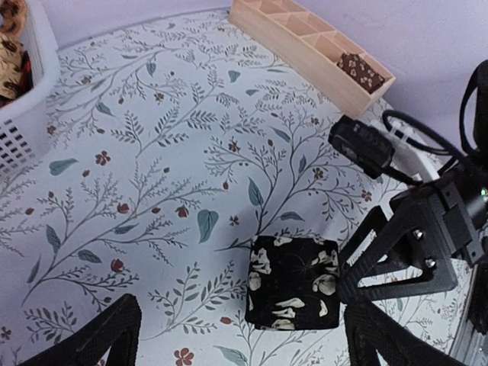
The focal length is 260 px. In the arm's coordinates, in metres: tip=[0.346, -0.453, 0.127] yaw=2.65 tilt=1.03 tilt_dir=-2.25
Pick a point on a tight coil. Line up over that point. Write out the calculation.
Tight coil: pixel (293, 282)
Where the gripper would land: (200, 316)
Offset right in the image: about 0.055 m
Offset up in the image: about 0.023 m
Image right, in the arm's axes = (cos(yaw), sin(yaw)) = (cos(2.65), sin(2.65)) = (-0.882, 0.472)
Image up, in the arm's axes = (-sin(yaw), cos(yaw)) = (-0.472, -0.882)
Move = offset right * image right + offset up * image up = 0.055 * (-0.882, 0.472) + 0.023 * (-0.472, -0.882) = (-0.059, 0.006) m
Target = tip + move = (0.346, -0.453) + (-0.059, 0.006) = (0.287, -0.447) m
Length of the move = sqrt((-0.059)^2 + 0.006^2) = 0.059 m
Lined up before the move (within 0.02 m)? 0.059 >= 0.02, so no
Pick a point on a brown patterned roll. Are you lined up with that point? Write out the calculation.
Brown patterned roll: pixel (358, 69)
Where the gripper would land: (200, 316)
Offset right in the image: about 0.200 m
Offset up in the image: about 0.319 m
Image right, in the arm's axes = (cos(yaw), sin(yaw)) = (cos(2.65), sin(2.65)) = (-0.882, 0.472)
Image up, in the arm's axes = (-sin(yaw), cos(yaw)) = (-0.472, -0.882)
Move = offset right * image right + offset up * image up = 0.200 * (-0.882, 0.472) + 0.319 * (-0.472, -0.882) = (-0.327, -0.187) m
Target = tip + move = (0.346, -0.453) + (-0.327, -0.187) = (0.019, -0.640) m
Length of the move = sqrt((-0.327)^2 + (-0.187)^2) = 0.377 m
Lined up (within 0.02 m)? 0.377 >= 0.02, so no
